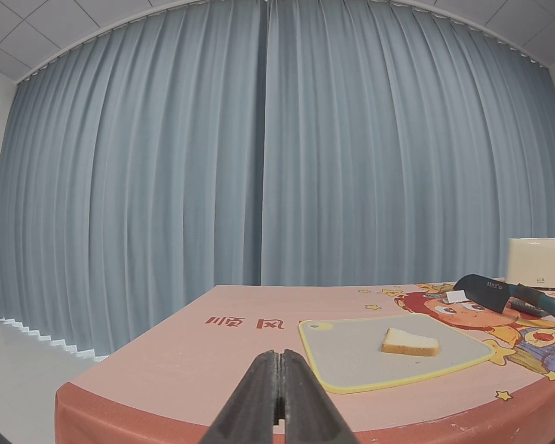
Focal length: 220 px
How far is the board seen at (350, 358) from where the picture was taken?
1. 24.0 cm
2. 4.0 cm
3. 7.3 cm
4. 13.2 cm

1

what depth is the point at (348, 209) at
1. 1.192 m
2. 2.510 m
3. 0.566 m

1

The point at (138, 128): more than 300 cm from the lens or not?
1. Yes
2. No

2

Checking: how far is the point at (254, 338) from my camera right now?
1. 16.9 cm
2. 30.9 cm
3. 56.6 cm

2

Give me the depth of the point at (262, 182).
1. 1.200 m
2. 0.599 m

1

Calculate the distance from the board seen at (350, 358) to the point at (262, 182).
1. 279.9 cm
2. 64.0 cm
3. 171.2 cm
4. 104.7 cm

4

